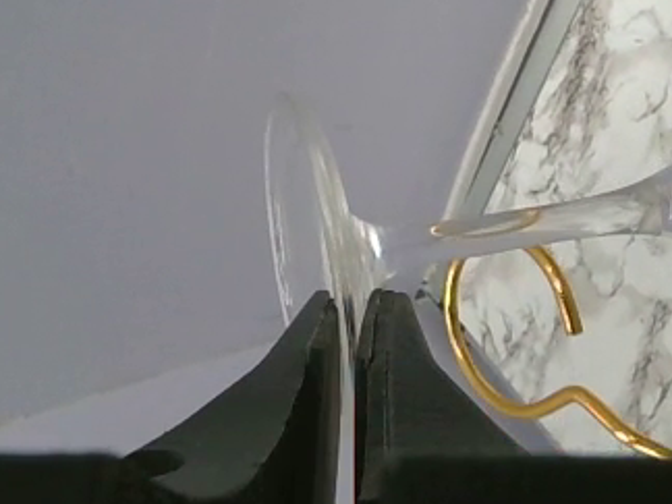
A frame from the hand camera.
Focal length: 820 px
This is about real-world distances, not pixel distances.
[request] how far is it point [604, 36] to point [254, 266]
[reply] 30.4 centimeters
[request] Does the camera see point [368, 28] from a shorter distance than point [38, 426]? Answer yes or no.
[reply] Yes
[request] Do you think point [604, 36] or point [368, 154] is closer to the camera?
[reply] Point [604, 36]
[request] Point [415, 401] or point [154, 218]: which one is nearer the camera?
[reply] Point [415, 401]
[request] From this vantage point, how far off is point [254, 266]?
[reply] 62.8 centimeters
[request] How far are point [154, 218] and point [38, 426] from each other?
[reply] 18.2 centimeters
